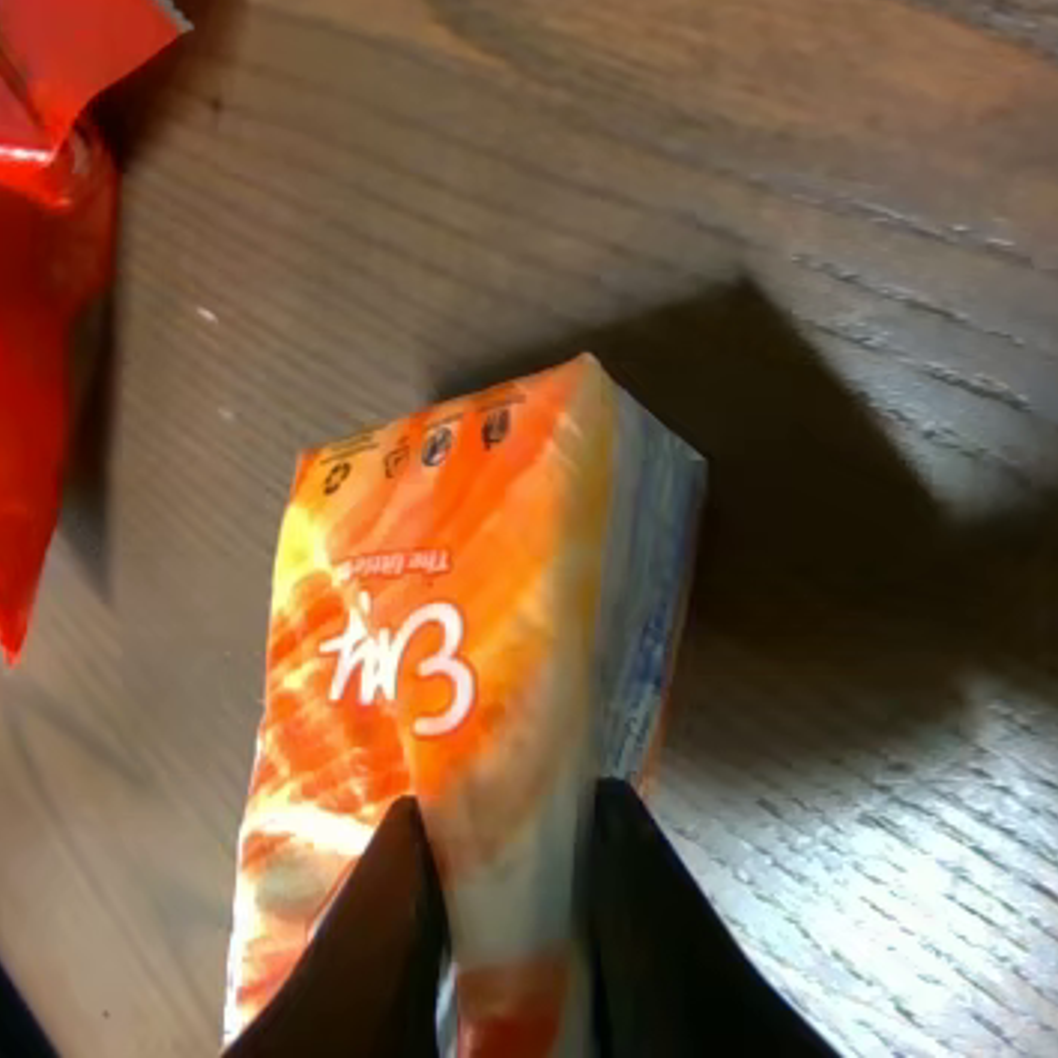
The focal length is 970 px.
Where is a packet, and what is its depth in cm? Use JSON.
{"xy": [482, 569], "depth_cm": 9.0}
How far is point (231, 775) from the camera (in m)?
0.210
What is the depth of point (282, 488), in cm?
17.0
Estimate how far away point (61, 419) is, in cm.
20.4
